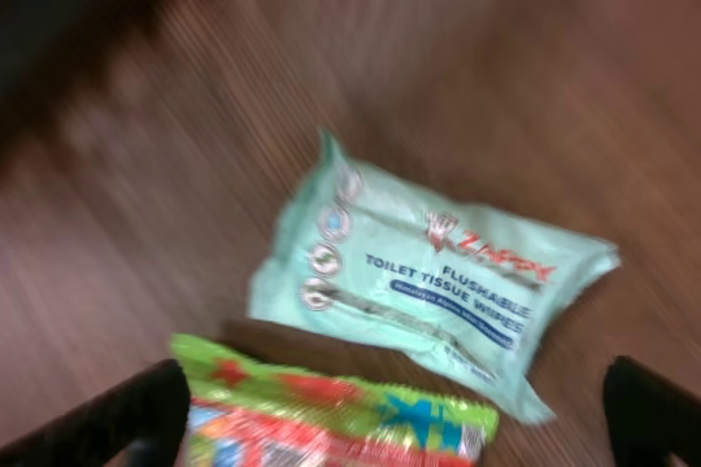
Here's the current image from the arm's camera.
How far does the hand need to go straight ahead to be even with the teal packet? (in inches) A rough figure will do. Just the number.
3
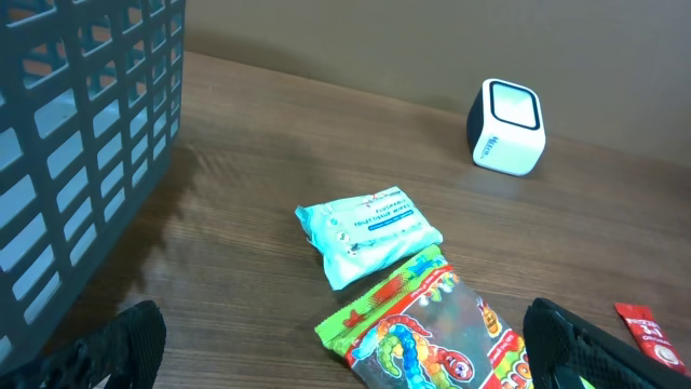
How far does the hand need to go straight ahead to be even with the red Nescafe coffee stick? (in inches) A rough figure will do. Just the number.
7
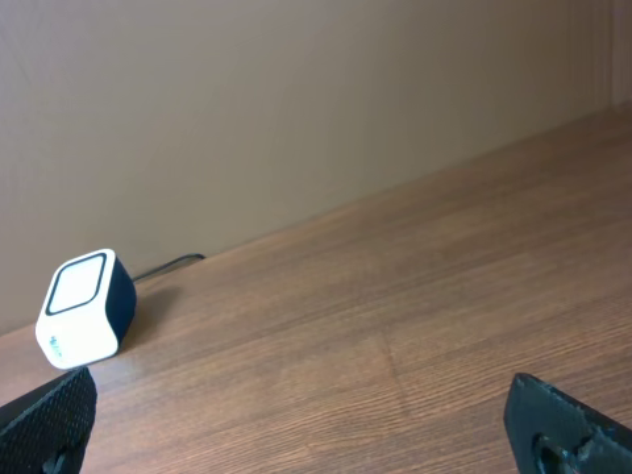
How far does the hand need to go straight ahead to be even with the white cube scanner? (in inches) A rough figure will do. Just the number.
12
